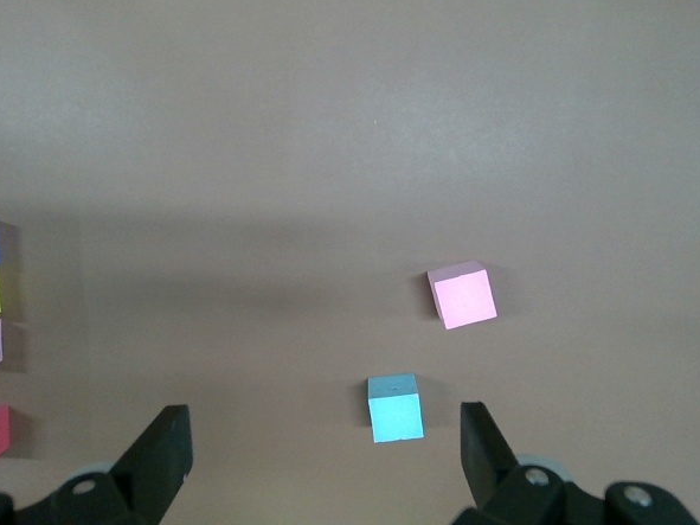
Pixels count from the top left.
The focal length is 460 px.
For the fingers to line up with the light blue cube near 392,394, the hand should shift 0.058 meters to the right.
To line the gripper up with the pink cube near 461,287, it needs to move 0.135 meters to the right.
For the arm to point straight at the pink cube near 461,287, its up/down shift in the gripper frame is 0.035 meters down.
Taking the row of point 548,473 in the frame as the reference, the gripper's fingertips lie above it.
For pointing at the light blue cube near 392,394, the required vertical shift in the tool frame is down.
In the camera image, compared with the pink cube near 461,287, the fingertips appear lower.
